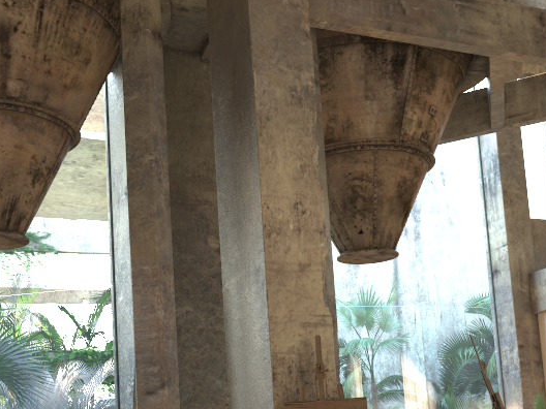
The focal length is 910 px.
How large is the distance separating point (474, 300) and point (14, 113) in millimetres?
48515

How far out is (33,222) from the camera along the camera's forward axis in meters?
60.6

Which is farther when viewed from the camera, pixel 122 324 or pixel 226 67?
pixel 122 324

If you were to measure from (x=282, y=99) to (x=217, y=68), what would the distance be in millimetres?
1132

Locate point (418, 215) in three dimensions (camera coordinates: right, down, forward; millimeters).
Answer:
(9607, 718, 60139)

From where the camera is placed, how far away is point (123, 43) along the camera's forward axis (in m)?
9.89

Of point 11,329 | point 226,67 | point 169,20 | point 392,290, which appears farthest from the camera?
point 392,290

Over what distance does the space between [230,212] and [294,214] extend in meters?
0.86

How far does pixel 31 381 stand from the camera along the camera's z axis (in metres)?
41.0

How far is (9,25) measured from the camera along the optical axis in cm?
961

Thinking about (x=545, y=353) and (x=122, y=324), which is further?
(x=545, y=353)

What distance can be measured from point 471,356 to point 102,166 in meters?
24.9

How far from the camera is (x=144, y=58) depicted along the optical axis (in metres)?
9.75

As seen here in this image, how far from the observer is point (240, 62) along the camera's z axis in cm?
882

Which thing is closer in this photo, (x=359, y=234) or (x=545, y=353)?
(x=359, y=234)

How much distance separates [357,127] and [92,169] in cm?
4124

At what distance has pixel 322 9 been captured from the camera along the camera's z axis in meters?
10.1

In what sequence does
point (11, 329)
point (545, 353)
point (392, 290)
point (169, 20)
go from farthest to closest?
point (392, 290) > point (11, 329) > point (545, 353) > point (169, 20)

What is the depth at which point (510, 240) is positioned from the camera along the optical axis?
15.8 metres

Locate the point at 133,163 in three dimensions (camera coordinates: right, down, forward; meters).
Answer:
(-1.41, -0.40, 9.50)

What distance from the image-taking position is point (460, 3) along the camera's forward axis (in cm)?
1093

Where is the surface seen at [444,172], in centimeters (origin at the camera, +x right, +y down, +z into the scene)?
(1146, -209, 6115)

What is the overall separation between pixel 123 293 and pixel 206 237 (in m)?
1.28
